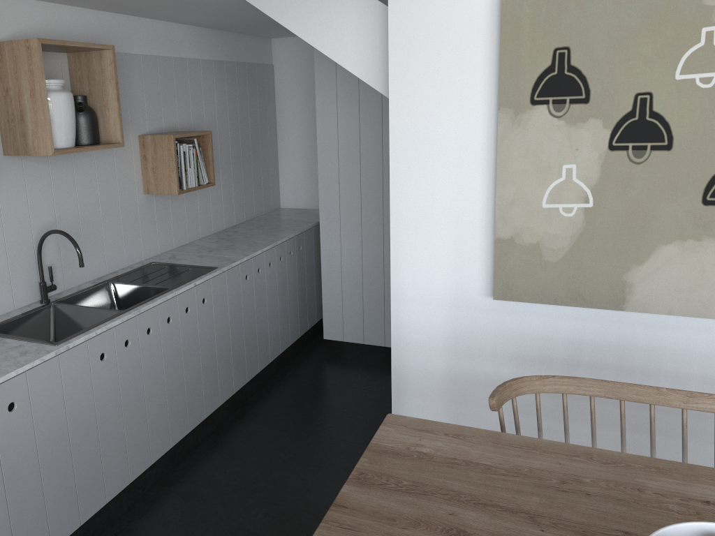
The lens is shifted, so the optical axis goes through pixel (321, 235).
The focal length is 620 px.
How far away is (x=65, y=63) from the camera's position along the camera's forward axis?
305cm

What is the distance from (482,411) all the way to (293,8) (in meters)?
2.07

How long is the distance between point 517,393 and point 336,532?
78cm

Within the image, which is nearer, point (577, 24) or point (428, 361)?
point (577, 24)

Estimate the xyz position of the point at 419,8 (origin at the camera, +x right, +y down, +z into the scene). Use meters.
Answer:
(0.40, -0.93, 2.53)

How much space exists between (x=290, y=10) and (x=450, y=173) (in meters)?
1.10

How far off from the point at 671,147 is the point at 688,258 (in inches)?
16.5

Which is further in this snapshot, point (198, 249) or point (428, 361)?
point (198, 249)

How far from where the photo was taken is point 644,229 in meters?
2.33

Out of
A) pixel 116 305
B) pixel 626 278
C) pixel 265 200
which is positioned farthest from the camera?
pixel 265 200

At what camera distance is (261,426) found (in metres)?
3.48

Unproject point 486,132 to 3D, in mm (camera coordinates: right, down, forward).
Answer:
(674, -419, 2533)

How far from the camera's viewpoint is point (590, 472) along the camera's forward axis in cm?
148

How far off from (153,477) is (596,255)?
7.35 ft

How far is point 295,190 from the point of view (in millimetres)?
5239

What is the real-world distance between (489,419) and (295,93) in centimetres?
317

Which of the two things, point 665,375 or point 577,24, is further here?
point 665,375

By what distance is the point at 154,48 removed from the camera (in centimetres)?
369

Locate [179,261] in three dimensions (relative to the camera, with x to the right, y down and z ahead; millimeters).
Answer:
(-840, 156, 3631)

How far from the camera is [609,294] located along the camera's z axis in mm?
2425

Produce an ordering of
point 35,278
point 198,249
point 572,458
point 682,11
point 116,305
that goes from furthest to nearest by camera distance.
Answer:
point 198,249 → point 116,305 → point 35,278 → point 682,11 → point 572,458

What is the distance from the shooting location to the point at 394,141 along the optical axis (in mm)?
2689

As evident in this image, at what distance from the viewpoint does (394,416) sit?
178 cm
